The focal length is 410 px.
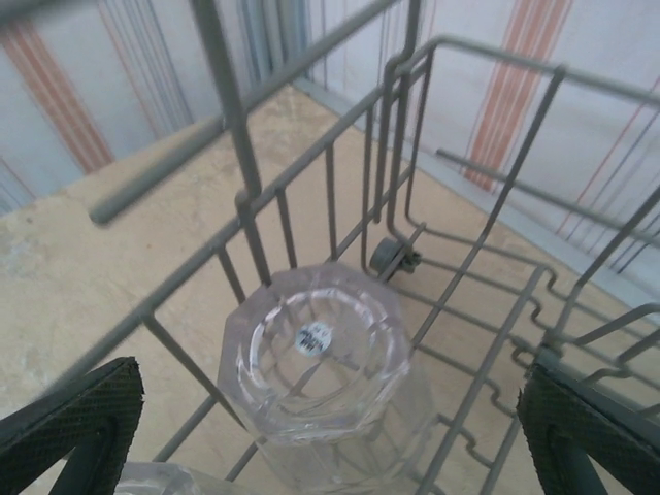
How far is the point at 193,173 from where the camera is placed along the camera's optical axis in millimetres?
391

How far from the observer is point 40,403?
0.227 ft

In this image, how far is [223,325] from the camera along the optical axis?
0.291 m

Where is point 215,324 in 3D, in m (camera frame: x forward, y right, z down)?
(0.292, -0.081, 0.057)

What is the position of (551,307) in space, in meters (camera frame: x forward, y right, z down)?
(0.286, 0.158, 0.044)

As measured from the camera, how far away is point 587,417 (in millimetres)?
73

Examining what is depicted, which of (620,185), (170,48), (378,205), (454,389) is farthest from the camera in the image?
(170,48)

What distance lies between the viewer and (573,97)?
0.932 ft

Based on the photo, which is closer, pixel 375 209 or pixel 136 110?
pixel 375 209

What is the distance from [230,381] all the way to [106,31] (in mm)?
399

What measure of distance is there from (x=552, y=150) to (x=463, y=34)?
0.381 ft

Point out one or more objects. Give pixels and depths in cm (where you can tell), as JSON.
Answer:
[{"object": "round white sticker", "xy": [315, 337], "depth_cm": 14.1}, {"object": "clear cup", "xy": [330, 413]}]

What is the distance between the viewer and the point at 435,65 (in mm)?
361

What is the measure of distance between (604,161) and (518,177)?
2.84 inches

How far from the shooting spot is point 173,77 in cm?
45.4

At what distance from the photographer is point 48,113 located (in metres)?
0.396

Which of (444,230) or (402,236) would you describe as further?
(444,230)

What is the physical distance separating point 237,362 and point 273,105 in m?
0.376
